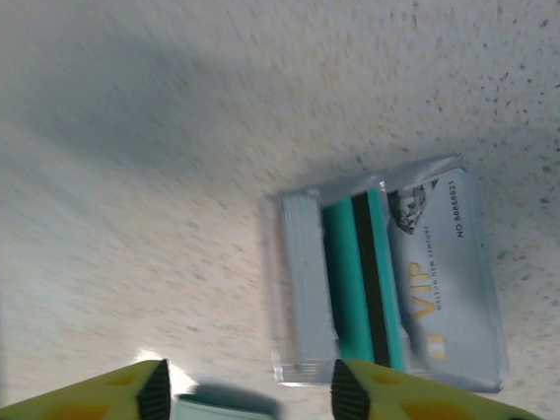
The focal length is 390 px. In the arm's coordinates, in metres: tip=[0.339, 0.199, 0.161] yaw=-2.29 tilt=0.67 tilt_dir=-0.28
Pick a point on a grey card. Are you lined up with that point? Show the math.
Grey card: at (441, 281)
Going straight down, the gripper lands at: (316, 334)
Error right in the picture: about 0.056 m
Error up in the picture: about 0.024 m
Picture right, in the arm's axes = (cos(yaw), sin(yaw)) = (cos(-2.29), sin(-2.29)) = (-0.659, -0.752)
Picture up, in the arm's axes = (-sin(yaw), cos(yaw)) = (0.752, -0.659)
Move = error right * picture right + error up * picture up = 0.056 * (-0.659, -0.752) + 0.024 * (0.752, -0.659) = (-0.019, -0.058) m
New position = tip + move = (0.339, 0.199) + (-0.019, -0.058) = (0.320, 0.141) m
Length of the move = sqrt((-0.019)^2 + (-0.058)^2) = 0.061 m
Lined up (within 0.02 m)? 0.061 >= 0.02, so no
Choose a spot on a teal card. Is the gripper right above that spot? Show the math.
Teal card: at (347, 281)
Going straight down, the gripper lands at: (316, 334)
Error right in the picture: about 0.015 m
Error up in the picture: about 0.025 m
Picture right, in the arm's axes = (cos(yaw), sin(yaw)) = (cos(-2.29), sin(-2.29)) = (-0.659, -0.752)
Picture up, in the arm's axes = (-sin(yaw), cos(yaw)) = (0.752, -0.659)
Move = error right * picture right + error up * picture up = 0.015 * (-0.659, -0.752) + 0.025 * (0.752, -0.659) = (0.009, -0.028) m
New position = tip + move = (0.339, 0.199) + (0.009, -0.028) = (0.348, 0.171) m
Length of the move = sqrt(0.009^2 + (-0.028)^2) = 0.029 m
Lined up (within 0.02 m)? 0.029 >= 0.02, so no
